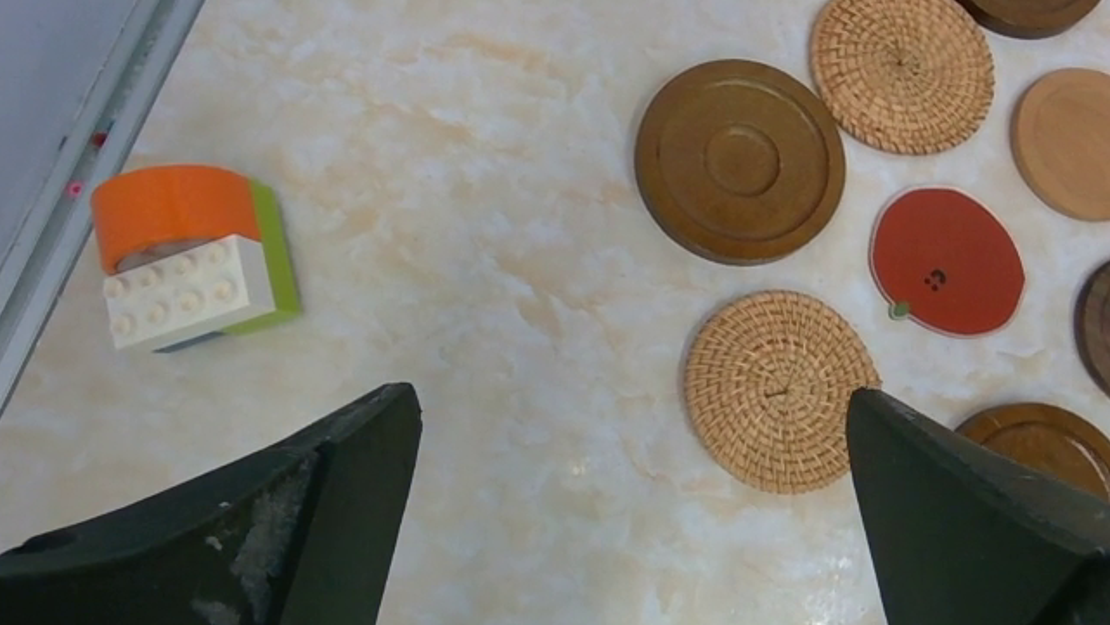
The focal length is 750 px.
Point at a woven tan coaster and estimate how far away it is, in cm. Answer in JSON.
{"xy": [780, 364], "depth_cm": 36.9}
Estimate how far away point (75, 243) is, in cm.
36.8
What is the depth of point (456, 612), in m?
0.33
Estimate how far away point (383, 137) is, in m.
0.37
